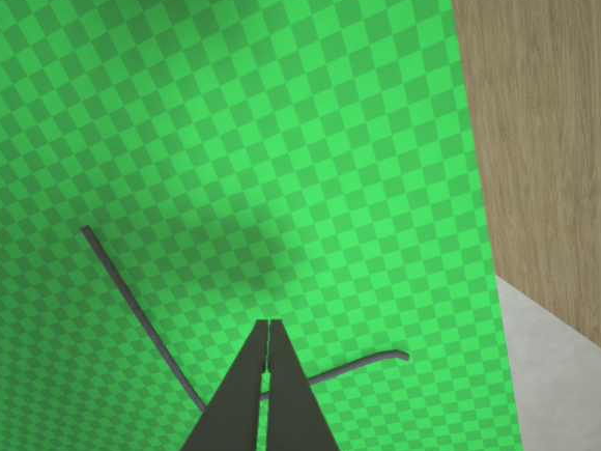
Seen from the camera, which is farther off, the point at 177,217 or the point at 405,50?

The point at 177,217

Work out which of the point at 265,21 and the point at 319,366 is closer to the camera.

The point at 265,21

Please give distance of the point at 39,256 from the point at 319,366.

About 25.5 centimeters

What's the depth of the point at 306,362 in this frame?

About 21.9 centimeters

Please tell me the depth of the point at 39,256 as seen from the camera.

About 19.8 centimeters

